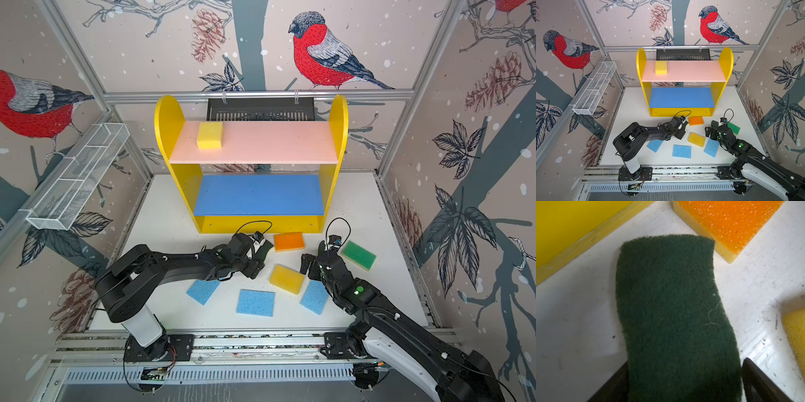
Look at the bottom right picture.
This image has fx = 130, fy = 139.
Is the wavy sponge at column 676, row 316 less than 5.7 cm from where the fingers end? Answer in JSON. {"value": true}
